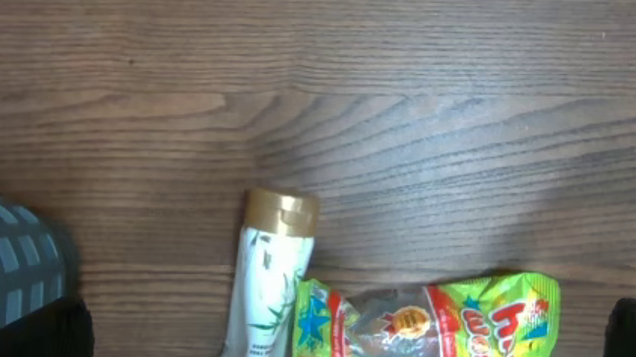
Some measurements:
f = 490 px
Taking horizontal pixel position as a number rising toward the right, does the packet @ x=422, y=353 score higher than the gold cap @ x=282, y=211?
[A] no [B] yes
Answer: [B] yes
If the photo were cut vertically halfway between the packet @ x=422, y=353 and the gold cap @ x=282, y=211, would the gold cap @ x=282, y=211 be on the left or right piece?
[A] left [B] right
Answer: [A] left
